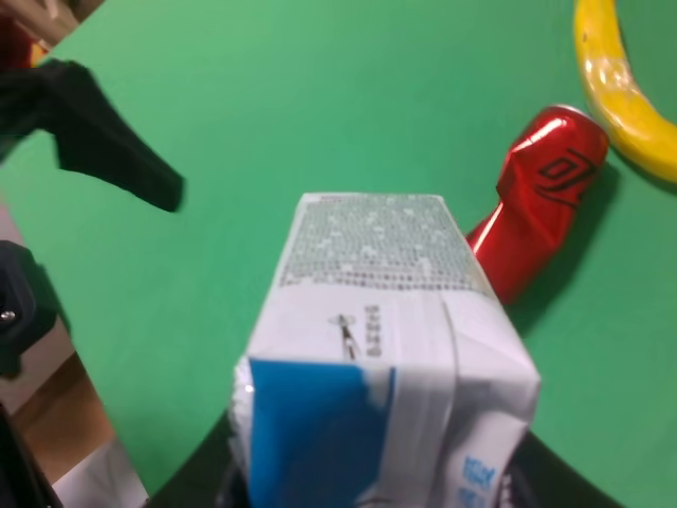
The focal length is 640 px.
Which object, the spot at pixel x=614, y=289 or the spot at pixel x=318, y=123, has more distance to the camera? The spot at pixel x=318, y=123
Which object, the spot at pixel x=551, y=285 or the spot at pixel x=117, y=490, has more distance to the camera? The spot at pixel x=117, y=490
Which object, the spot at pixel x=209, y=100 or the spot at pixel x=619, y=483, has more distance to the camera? The spot at pixel x=209, y=100
